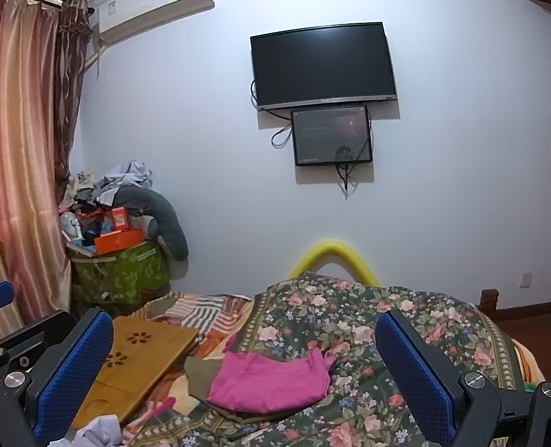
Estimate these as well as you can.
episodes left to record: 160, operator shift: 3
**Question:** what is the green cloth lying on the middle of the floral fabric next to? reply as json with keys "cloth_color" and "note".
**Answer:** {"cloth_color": "pink", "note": "the cloth lying there is bright pink, not green, and it's next to a brownish piece of fabric"}

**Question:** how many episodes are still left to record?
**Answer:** there are 160 episodes left to record.

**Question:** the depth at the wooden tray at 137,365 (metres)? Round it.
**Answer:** About 0.7 metres.

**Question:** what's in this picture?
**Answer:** a room with two dark screens mounted on a pale wall above a large mound draped in floral fabric, with a pink cloth on it, a wooden board and a pile of clutter to the left, and blue gripper fingers at the edges.

